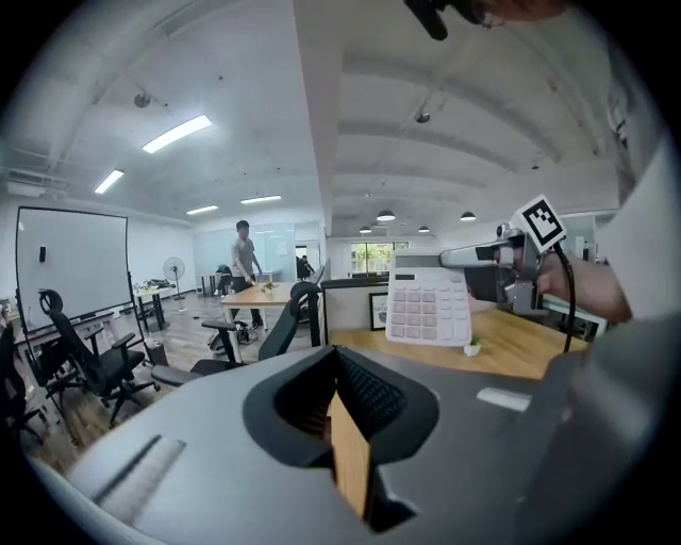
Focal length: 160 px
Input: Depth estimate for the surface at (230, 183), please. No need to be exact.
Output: 14 feet
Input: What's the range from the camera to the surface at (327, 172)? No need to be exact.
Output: 6 feet
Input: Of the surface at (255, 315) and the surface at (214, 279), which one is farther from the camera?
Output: the surface at (214, 279)
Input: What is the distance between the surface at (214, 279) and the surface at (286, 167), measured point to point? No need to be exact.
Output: 15 feet
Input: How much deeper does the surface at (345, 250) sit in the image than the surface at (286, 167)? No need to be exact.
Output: 8 feet
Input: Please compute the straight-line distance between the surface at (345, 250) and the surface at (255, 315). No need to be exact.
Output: 15 feet
